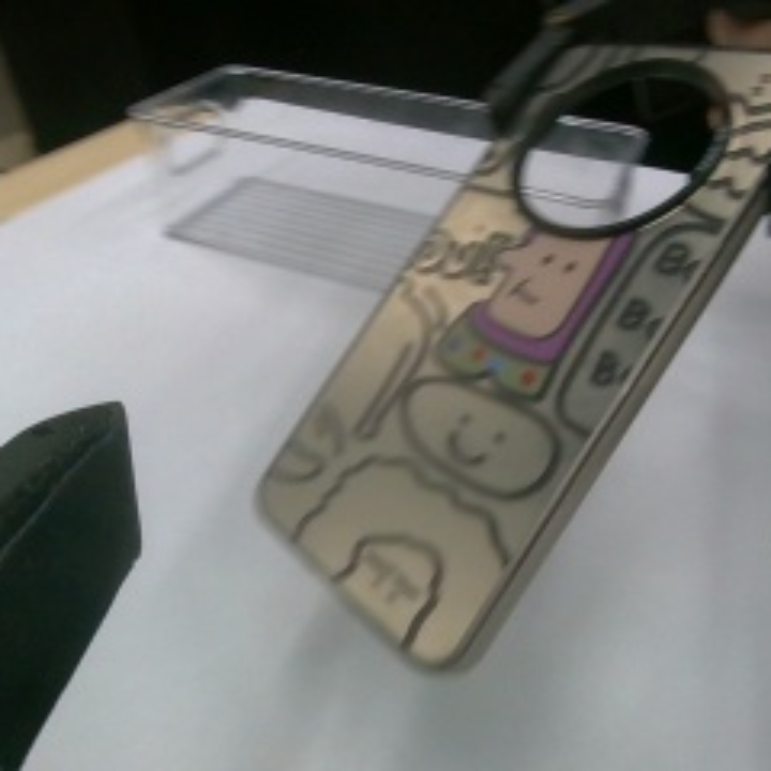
1. How far back from the lens is the cartoon-printed phone case at x=438, y=457? Give it in m. Just the number.
0.165
2. Can you estimate how long the cartoon-printed phone case at x=438, y=457 is? Give it in m. Just the number.
0.168
